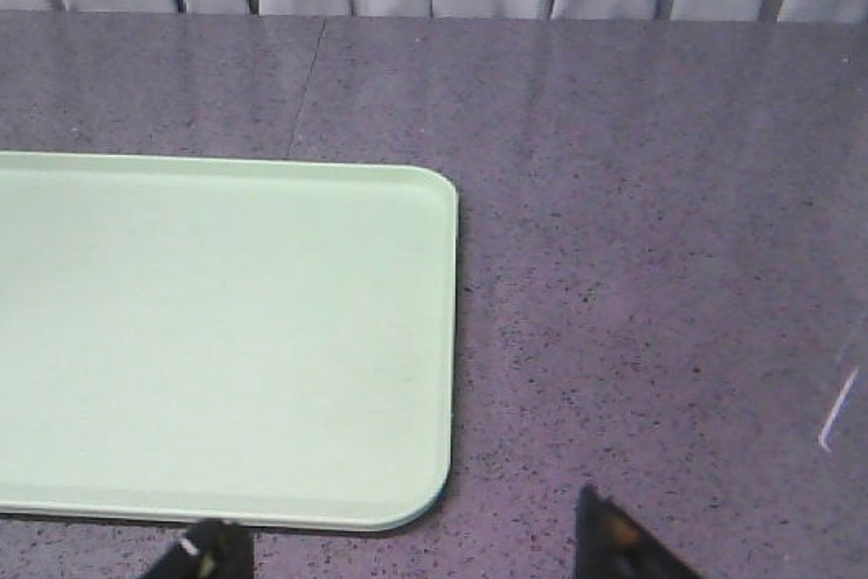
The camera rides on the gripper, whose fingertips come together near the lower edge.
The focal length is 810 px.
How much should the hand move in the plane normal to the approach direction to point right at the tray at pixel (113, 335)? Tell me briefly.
Move the gripper 14.7 centimeters left and 6.8 centimeters down.
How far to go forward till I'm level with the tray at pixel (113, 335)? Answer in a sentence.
Measured along the approach axis, the fingertips are short of the tray by 29.2 centimeters.
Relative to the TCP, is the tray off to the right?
no
